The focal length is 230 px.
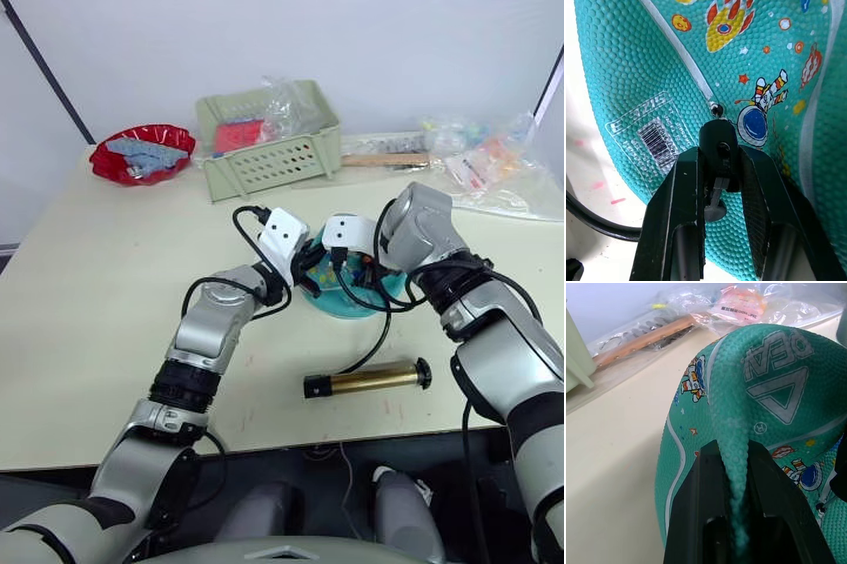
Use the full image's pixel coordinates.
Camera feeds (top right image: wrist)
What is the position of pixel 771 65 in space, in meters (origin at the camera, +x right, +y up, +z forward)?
(0.030, 0.034, 0.104)

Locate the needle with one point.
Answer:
(718,140)

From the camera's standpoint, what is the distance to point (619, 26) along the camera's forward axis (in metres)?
0.09

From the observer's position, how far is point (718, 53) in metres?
0.11

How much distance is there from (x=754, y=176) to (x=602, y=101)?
7.0 centimetres

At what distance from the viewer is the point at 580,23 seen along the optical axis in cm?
8.3

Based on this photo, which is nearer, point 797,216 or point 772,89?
point 797,216

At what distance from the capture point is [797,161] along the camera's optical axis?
2.97 inches

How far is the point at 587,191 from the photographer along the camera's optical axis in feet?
0.56

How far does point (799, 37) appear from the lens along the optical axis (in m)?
0.09

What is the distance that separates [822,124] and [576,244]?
0.20 m

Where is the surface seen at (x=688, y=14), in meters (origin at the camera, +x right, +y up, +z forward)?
(-0.008, 0.057, 0.100)

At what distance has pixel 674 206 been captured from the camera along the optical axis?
0.207ft

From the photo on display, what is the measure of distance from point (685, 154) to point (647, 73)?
0.04 m

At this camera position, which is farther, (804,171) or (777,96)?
(777,96)

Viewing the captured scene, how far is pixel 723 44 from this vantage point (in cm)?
10.9

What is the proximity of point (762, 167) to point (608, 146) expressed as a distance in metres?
0.07

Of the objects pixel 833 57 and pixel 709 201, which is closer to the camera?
pixel 833 57
